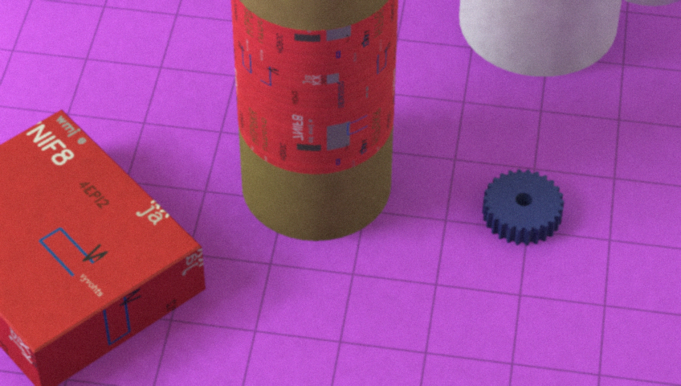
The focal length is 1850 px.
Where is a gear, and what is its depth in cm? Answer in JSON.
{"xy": [523, 207], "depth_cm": 72.0}
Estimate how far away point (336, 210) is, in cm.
70.8
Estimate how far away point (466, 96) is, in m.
0.771
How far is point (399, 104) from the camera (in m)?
0.768
